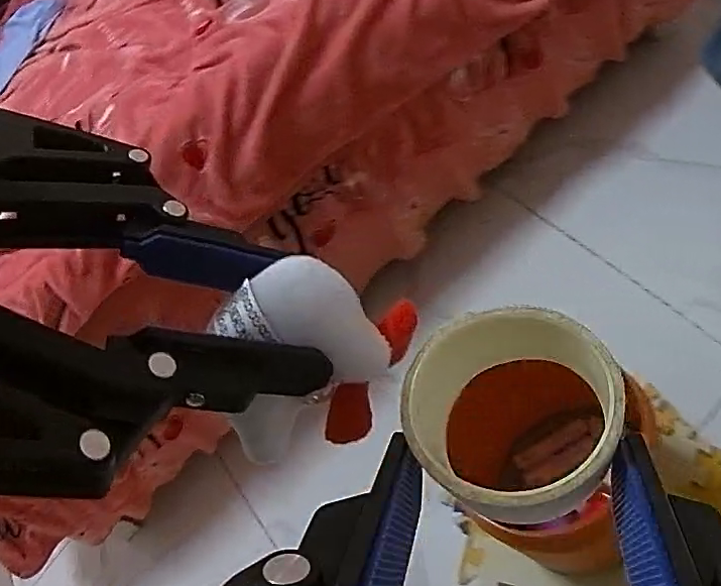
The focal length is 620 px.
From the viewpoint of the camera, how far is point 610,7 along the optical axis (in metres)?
1.036

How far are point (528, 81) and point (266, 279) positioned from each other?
100.2cm

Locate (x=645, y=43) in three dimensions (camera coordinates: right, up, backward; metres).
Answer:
(0.634, 0.588, -1.247)

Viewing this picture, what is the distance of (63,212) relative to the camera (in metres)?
0.165

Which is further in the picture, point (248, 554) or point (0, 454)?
point (248, 554)

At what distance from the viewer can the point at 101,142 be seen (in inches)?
7.46

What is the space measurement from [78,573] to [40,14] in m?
1.605

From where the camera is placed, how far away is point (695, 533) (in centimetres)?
7.9

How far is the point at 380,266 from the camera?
114.0 cm

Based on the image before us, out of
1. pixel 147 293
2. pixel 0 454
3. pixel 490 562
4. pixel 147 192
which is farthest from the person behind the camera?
pixel 147 293

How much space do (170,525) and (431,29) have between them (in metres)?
1.037

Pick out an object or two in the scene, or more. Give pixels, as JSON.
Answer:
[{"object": "paper cup", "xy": [516, 412]}]

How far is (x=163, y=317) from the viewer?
92.0 cm

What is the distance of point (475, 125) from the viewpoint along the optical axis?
3.446 ft

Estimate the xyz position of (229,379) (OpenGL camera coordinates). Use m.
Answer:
(-0.033, -0.021, -0.153)

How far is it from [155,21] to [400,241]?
64.8cm

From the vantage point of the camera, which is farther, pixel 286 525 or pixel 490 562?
pixel 286 525

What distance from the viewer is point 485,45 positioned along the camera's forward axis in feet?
3.047
